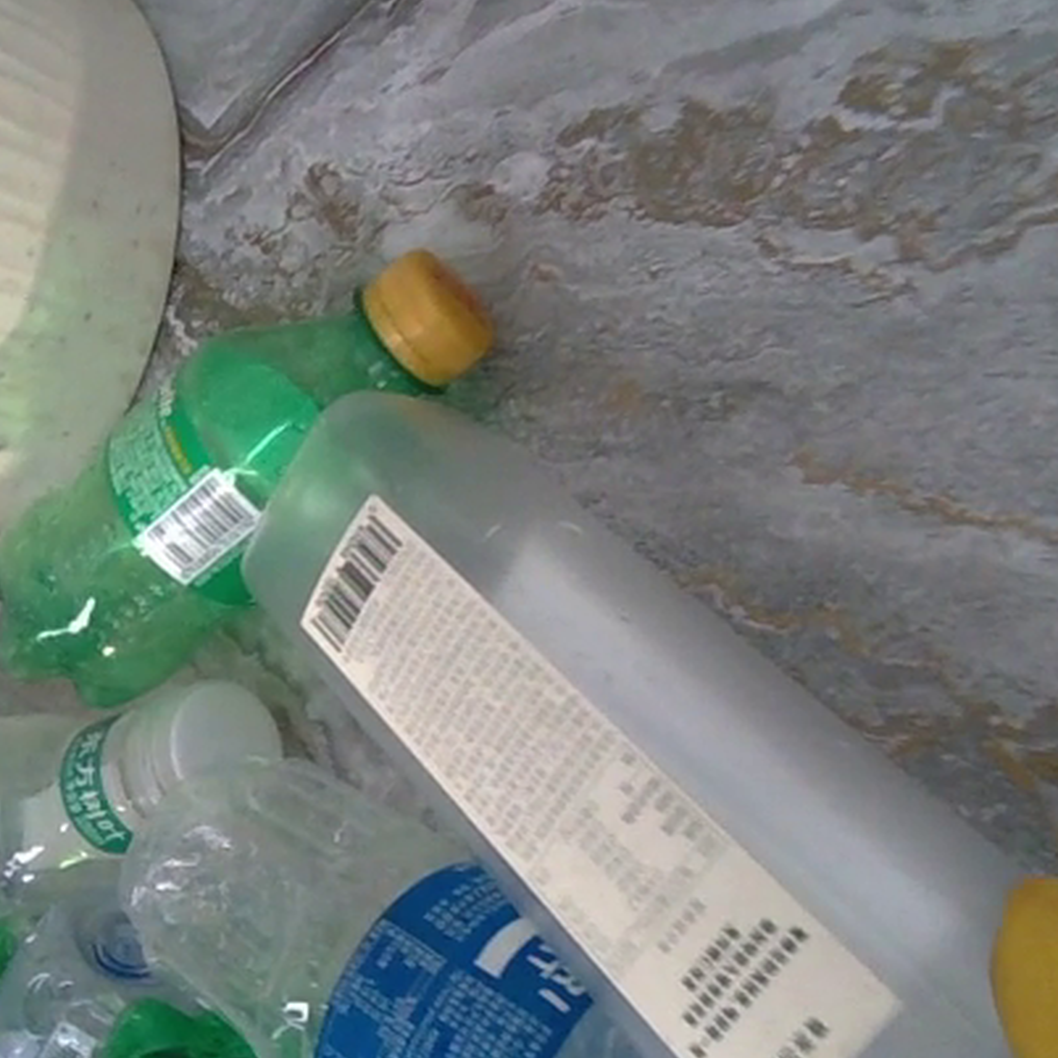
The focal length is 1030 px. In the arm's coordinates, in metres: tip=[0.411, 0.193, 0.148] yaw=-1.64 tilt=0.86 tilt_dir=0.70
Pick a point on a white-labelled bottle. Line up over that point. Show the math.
White-labelled bottle: pixel (654, 790)
Where the gripper would land: (808, 837)
Gap right in the image ≈ -0.023 m
Gap up in the image ≈ 0.006 m
Image right, in the arm's axes = (cos(yaw), sin(yaw)) = (cos(-1.64), sin(-1.64)) = (-0.069, -0.998)
Image up, in the arm's axes = (-sin(yaw), cos(yaw)) = (0.998, -0.069)
Move = gap right · image right + gap up · image up = -0.023 · (-0.069, -0.998) + 0.006 · (0.998, -0.069) = (0.008, 0.023) m
Goal = tip + move = (0.411, 0.193) + (0.008, 0.023) = (0.419, 0.216) m
Length of the move = √(0.008² + 0.023²) = 0.024 m
Already lined up (within 0.02 m)? 0.024 ≥ 0.02, so no
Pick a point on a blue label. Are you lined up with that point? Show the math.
Blue label: pixel (451, 1019)
Where the gripper would land: (808, 837)
Gap right in the image ≈ -0.066 m
Gap up in the image ≈ -0.036 m
Image right, in the arm's axes = (cos(yaw), sin(yaw)) = (cos(-1.64), sin(-1.64)) = (-0.069, -0.998)
Image up, in the arm's axes = (-sin(yaw), cos(yaw)) = (0.998, -0.069)
Move = gap right · image right + gap up · image up = -0.066 · (-0.069, -0.998) + (-0.036) · (0.998, -0.069) = (-0.031, 0.068) m
Goal = tip + move = (0.411, 0.193) + (-0.031, 0.068) = (0.380, 0.261) m
Length of the move = √((-0.031)² + 0.068²) = 0.075 m
Lined up (within 0.02 m)? 0.075 ≥ 0.02, so no
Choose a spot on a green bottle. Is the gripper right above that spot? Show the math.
Green bottle: pixel (117, 572)
Where the gripper would land: (808, 837)
Gap right in the image ≈ -0.173 m
Gap up in the image ≈ 0.054 m
Image right, in the arm's axes = (cos(yaw), sin(yaw)) = (cos(-1.64), sin(-1.64)) = (-0.069, -0.998)
Image up, in the arm's axes = (-sin(yaw), cos(yaw)) = (0.998, -0.069)
Move = gap right · image right + gap up · image up = -0.173 · (-0.069, -0.998) + 0.054 · (0.998, -0.069) = (0.066, 0.169) m
Goal = tip + move = (0.411, 0.193) + (0.066, 0.169) = (0.477, 0.362) m
Length of the move = √(0.066² + 0.169²) = 0.181 m
Lined up (within 0.02 m)? 0.181 ≥ 0.02, so no
